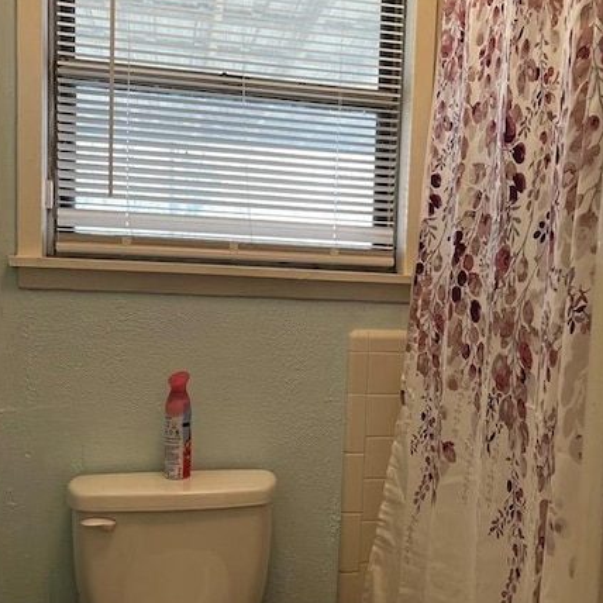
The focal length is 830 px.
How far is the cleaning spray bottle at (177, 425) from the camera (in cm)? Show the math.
Edges: (177, 371), (177, 480)
Real size: about 25.4 cm
Size in the image = 480 - 371 = 109 px
Depth = focal length * real size / size in the image = 830 * 25.4 / 109 = 193.4 cm
